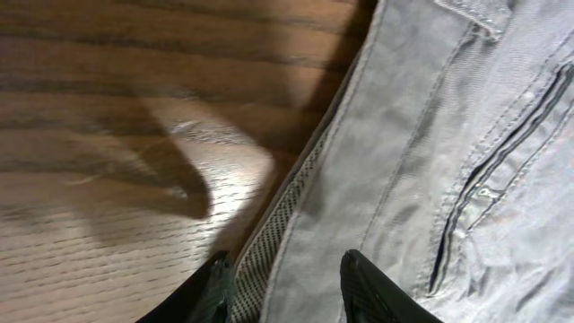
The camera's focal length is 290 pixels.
the welt pocket located at column 485, row 187 left or right of hand: right
the welt pocket located at column 485, row 187 approach depth from the gripper tips (cm): 6.1
